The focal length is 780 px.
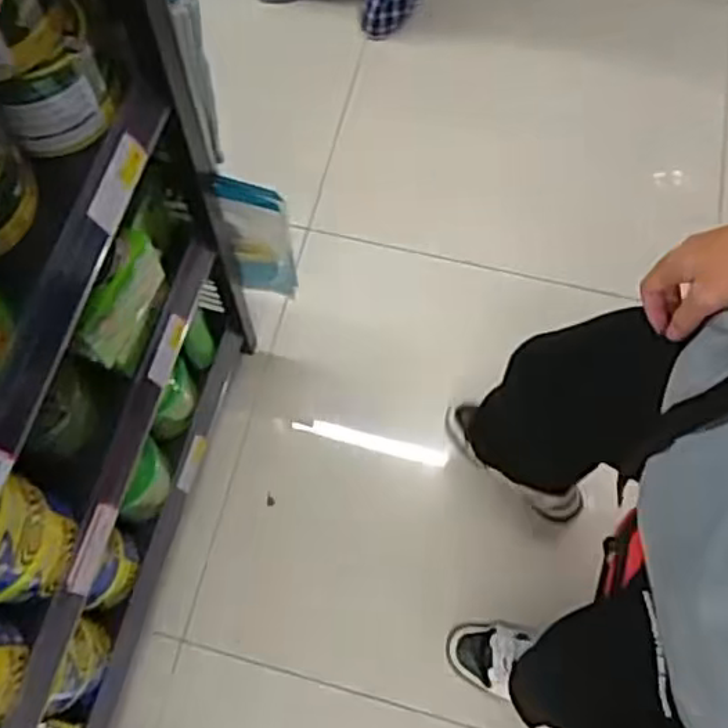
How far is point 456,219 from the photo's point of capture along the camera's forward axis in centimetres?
164.1

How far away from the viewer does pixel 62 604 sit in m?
0.874

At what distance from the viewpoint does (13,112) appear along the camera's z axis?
629 millimetres

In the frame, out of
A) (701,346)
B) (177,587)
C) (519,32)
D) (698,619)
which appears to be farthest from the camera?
(519,32)

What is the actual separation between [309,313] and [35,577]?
2.299 ft

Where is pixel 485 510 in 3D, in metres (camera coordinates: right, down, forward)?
(0.232, 0.280, 1.562)

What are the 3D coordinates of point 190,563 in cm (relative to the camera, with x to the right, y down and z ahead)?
(-30.6, 34.6, 137.5)

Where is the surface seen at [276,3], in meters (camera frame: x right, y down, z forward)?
(-0.194, -0.794, 1.639)

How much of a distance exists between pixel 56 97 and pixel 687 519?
1.929 feet

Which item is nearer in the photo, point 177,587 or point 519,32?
point 177,587

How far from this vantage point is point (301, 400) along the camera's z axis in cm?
155.5

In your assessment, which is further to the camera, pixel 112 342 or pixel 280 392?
pixel 280 392

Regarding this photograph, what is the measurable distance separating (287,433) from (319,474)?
0.098 m

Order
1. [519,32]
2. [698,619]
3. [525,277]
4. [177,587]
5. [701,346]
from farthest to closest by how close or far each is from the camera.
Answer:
[519,32]
[525,277]
[177,587]
[701,346]
[698,619]

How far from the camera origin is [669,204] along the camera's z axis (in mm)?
1671

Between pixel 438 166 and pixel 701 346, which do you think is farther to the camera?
pixel 438 166

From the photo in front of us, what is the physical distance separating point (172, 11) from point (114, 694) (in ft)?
3.234

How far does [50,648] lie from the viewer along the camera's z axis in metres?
0.869

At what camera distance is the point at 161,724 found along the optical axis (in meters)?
1.315

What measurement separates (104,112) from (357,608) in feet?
3.288

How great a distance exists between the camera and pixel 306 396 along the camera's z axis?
1.567 metres

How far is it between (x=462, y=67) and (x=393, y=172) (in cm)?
27.0

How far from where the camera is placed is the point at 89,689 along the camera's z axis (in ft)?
3.586
